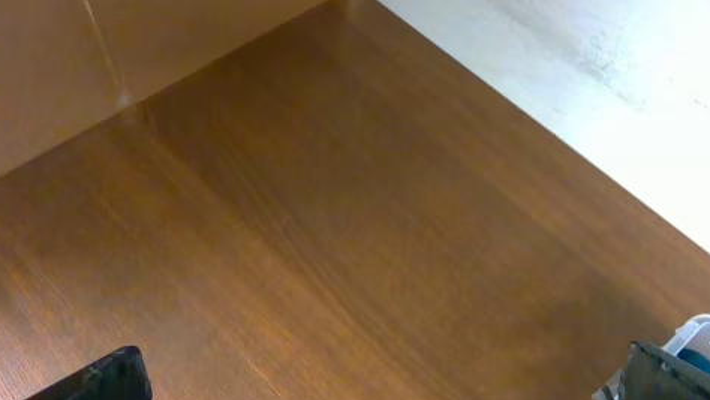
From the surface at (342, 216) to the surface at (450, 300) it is 0.162 metres.
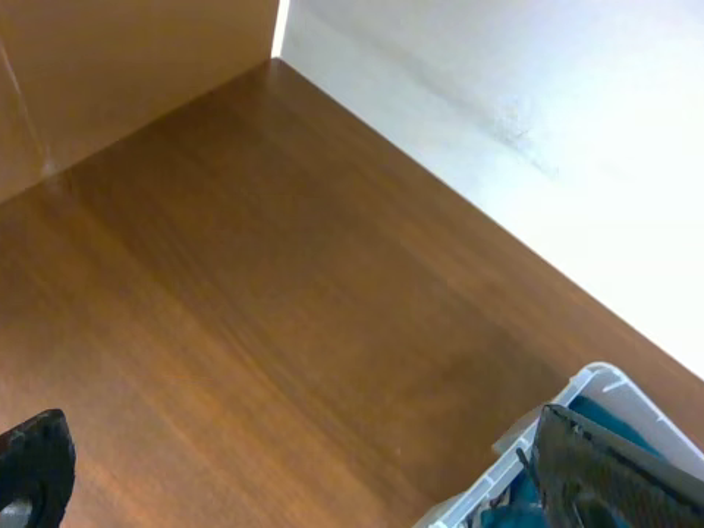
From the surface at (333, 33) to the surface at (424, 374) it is 0.514 metres.
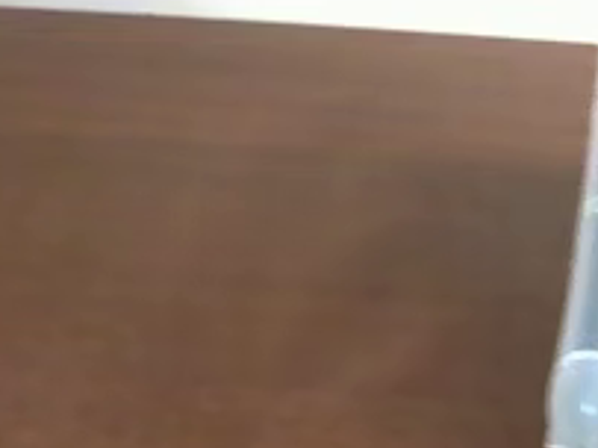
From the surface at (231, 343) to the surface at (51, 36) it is 0.296 metres.
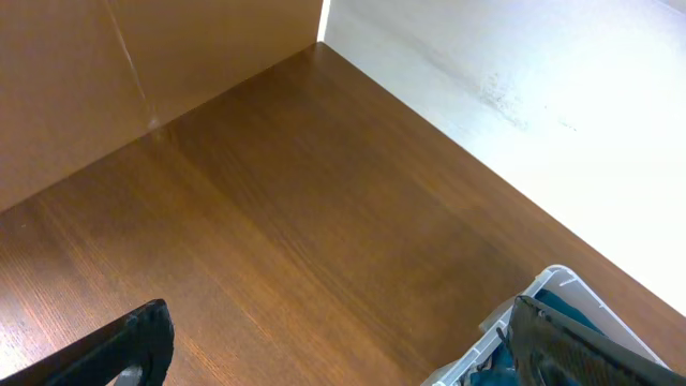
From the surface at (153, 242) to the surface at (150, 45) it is 0.289 metres.
